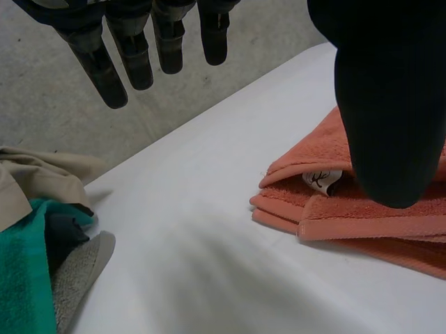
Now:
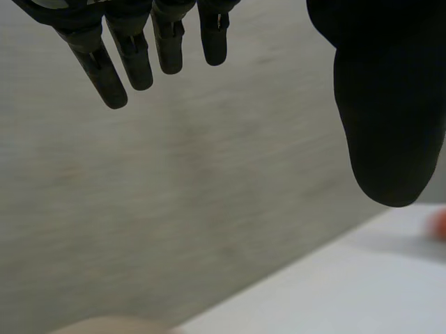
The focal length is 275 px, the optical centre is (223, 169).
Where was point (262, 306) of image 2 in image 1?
[174, 141]
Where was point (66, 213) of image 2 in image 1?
out of view
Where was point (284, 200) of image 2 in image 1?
[191, 45]
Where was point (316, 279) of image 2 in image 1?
[223, 113]
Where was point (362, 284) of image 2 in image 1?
[258, 104]
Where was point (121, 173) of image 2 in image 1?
out of view
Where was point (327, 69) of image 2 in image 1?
out of view
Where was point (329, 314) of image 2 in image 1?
[228, 129]
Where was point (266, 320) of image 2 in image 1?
[176, 148]
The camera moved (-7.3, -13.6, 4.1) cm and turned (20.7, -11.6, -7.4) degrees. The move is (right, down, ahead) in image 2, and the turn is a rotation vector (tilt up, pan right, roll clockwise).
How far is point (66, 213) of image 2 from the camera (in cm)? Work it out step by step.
Same point in image 1: out of view, so can't triangulate
Depth by eye ≈ 57.1 cm
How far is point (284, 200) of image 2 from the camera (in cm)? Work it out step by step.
Same point in image 1: (191, 45)
Lens distortion: small
Without the rotation = (191, 45) rotated by (-20.7, 11.6, 7.4) degrees = (256, 152)
Disparity in y = 152 − 200 = -48 px
Pixels from centre = 152 − 169 = -17 px
Depth = (focal length × move down − pixels from centre × move ahead) / disparity = (275 × (-13.6) − (-17) × 4.1) / (-48) = (-3740 − (-69.7)) / (-48) = -3670.3 / (-48) = 76.5 cm
